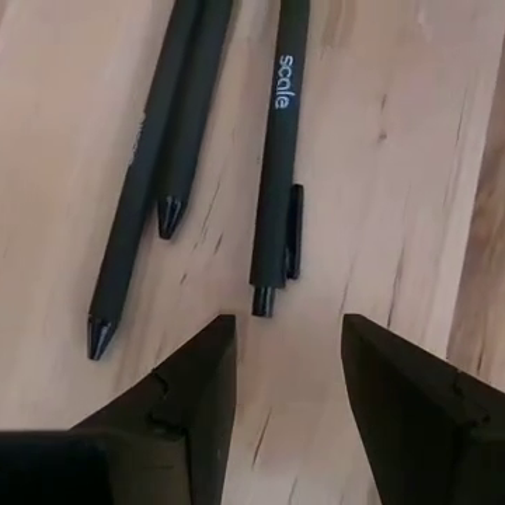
Which way, up or down in its own camera frame, should the end effector shift to point directly at the pen near (x=190, y=114)?
up
What is the lateral distance, with direction, from the gripper tips to the pen near (x=190, y=114)? [cm] Leave out the unit. Count right as positive.
-3.1
Along the line the hand is pointing, how far ahead of the fingertips does the pen near (x=190, y=114) lie? [cm] Leave out the unit.
6.1
